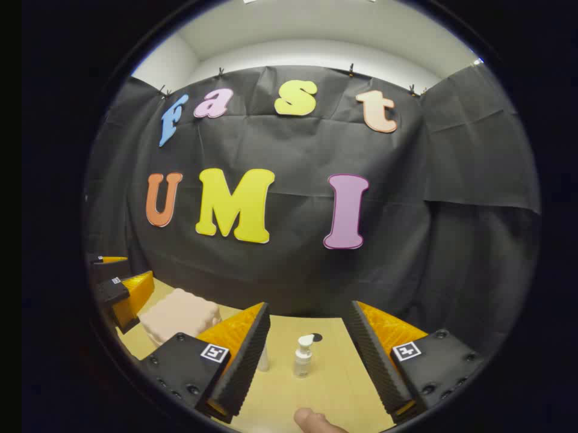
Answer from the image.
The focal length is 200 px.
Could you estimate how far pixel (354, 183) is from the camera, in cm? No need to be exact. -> 74 cm.
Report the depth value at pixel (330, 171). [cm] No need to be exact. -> 75 cm.
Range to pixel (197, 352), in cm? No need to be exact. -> 6 cm.
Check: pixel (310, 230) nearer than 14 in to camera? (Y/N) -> N.
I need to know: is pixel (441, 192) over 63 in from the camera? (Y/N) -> N.
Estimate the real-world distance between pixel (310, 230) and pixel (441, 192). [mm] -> 648 mm.
